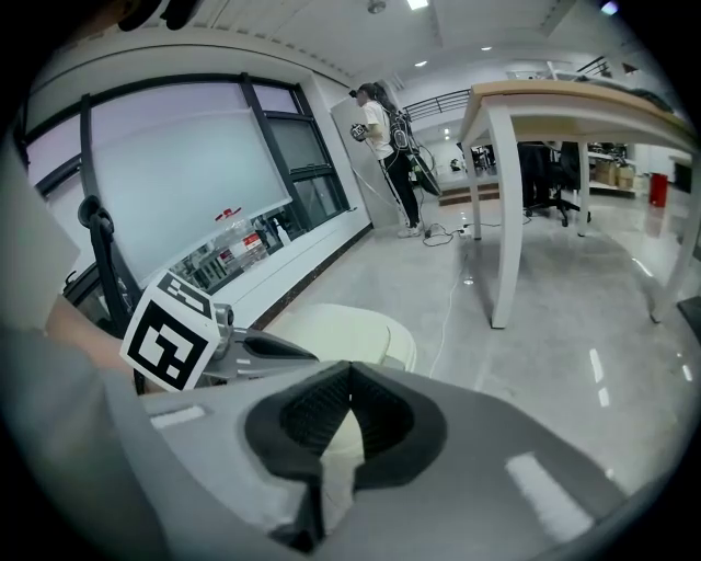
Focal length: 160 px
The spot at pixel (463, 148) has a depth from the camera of 30 in.
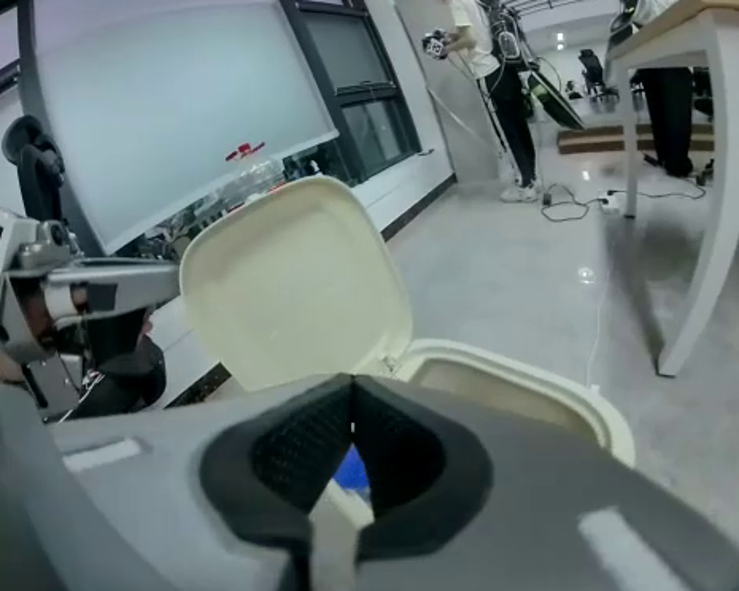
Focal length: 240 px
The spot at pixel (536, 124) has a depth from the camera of 75 in.
